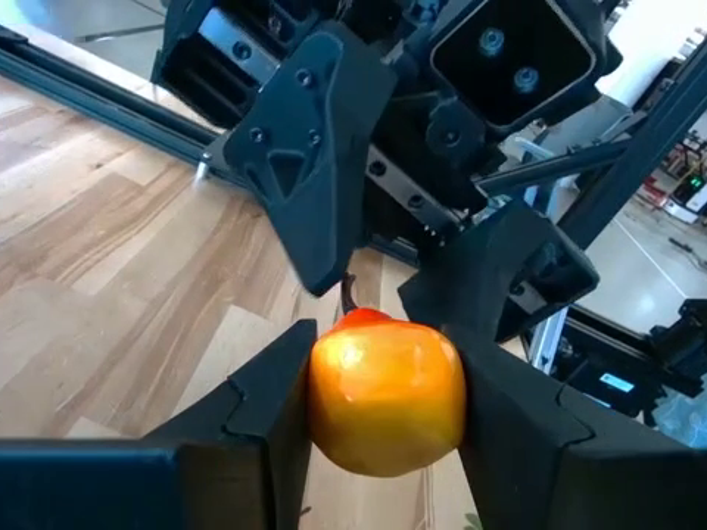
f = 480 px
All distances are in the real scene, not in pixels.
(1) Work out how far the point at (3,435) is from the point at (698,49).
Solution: approximately 0.653 meters
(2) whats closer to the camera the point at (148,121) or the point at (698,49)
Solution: the point at (698,49)
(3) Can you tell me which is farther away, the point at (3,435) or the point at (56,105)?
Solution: the point at (56,105)
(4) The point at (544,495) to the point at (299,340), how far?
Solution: approximately 0.049 meters
